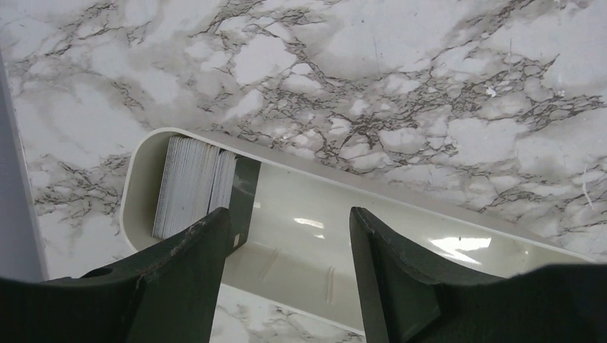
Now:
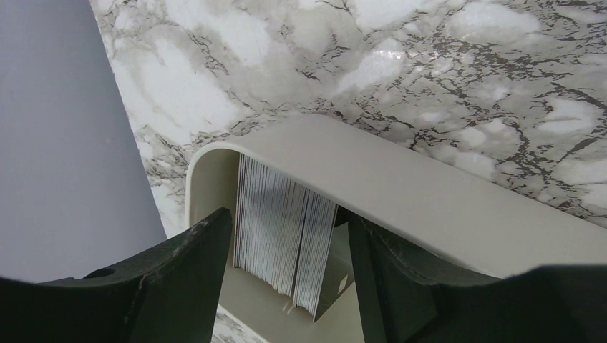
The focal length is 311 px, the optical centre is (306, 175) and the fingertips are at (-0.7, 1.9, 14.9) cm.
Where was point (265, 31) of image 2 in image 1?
[176, 82]
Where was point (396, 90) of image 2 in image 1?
[260, 117]
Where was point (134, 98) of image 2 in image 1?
[37, 131]
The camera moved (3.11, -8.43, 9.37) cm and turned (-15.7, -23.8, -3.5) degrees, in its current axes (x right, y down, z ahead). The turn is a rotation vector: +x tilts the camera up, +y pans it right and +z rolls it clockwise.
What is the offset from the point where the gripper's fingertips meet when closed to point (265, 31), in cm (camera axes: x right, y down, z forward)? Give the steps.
Match in image 1: (176, 82)
Lens distortion: small
With the camera's turn undone = (176, 82) rotated by (15.7, 23.8, 3.5) degrees = (314, -15)
Shift in x = 314 - 265 = 49 px
Pixels from centre = 314 - 306 = 8 px
Depth = (focal length * move right - pixels from centre * move ahead) / shift = (311 * 3.11 - 8 * 9.37) / 49 = (967.21 - 74.96) / 49 = 892.25 / 49 = 18.2 cm
Right of the camera = (x - centre x) * depth / focal length = (265 - 306) * 18.2 / 311 = -2.4 cm
Down from the camera = (y - centre y) * depth / focal length = (31 - 175) * 18.2 / 311 = -8.4 cm
From the fingertips = (right, down, depth) - fingertips = (-2.4, -8.4, 18.2) - (-0.7, 1.9, 14.9) = (-1.7, -10.3, 3.3) cm
Between the fingers? no
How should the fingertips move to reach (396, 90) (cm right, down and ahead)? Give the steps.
Match in image 1: (260, 117)
Lens distortion: small
With the camera's turn undone = (260, 117) rotated by (15.7, 23.8, 3.5) degrees = (401, 18)
Shift in y = 18 - 90 = -72 px
Pixels from centre = 18 - 175 = -157 px
Depth = (focal length * move down - pixels from centre * move ahead) / shift = (311 * (-8.43) - (-157) * 9.37) / (-72) = (-2621.73 - (-1471.09)) / (-72) = -1150.64 / (-72) = 16.0 cm
Right of the camera = (x - centre x) * depth / focal length = (396 - 306) * 16.0 / 311 = 4.6 cm
Down from the camera = (y - centre y) * depth / focal length = (90 - 175) * 16.0 / 311 = -4.4 cm
From the fingertips = (right, down, depth) - fingertips = (4.6, -4.4, 16.0) - (-0.7, 1.9, 14.9) = (5.3, -6.3, 1.1) cm
Between the fingers? no
